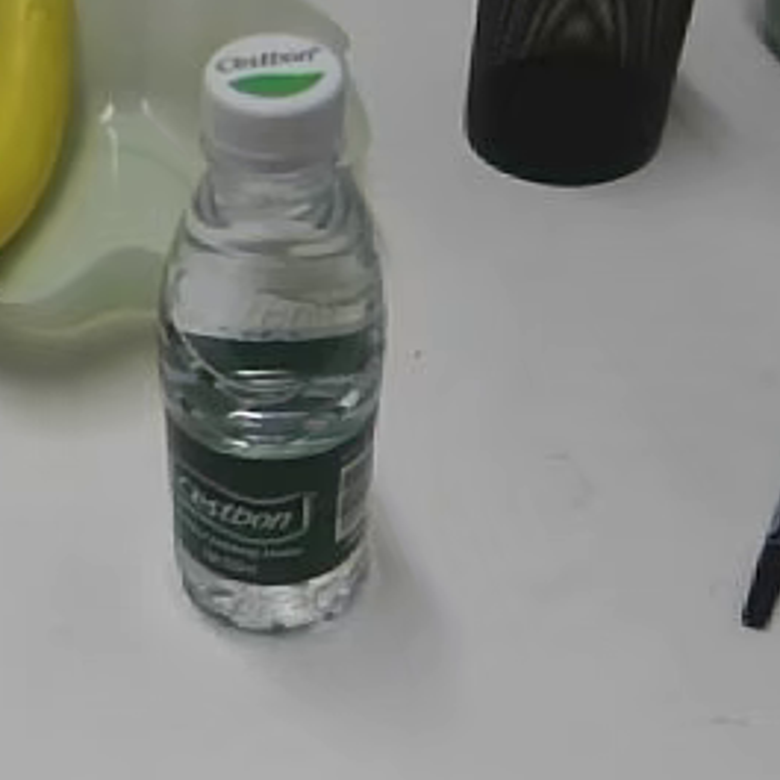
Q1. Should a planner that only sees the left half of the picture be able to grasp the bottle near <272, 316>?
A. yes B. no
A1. A. yes

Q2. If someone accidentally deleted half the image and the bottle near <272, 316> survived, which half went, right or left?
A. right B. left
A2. A. right

